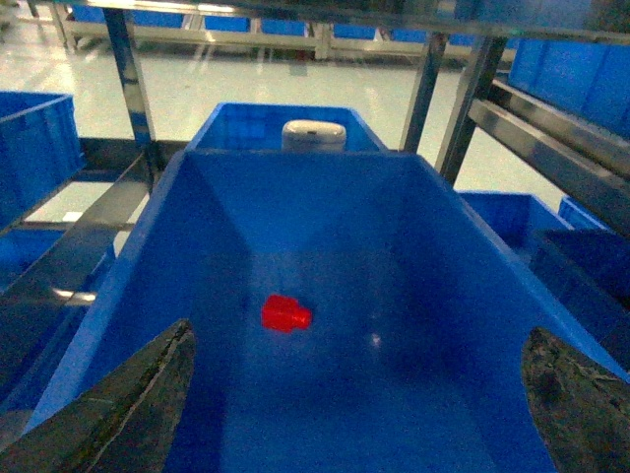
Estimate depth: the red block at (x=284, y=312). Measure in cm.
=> 48.9 centimetres
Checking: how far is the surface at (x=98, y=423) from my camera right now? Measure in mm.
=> 65 millimetres
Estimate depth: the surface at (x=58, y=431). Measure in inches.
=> 2.5 inches
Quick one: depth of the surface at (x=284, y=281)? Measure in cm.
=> 58.6 centimetres
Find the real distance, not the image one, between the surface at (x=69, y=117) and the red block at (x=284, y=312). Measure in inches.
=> 29.3 inches
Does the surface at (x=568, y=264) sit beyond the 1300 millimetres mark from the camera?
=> Nope
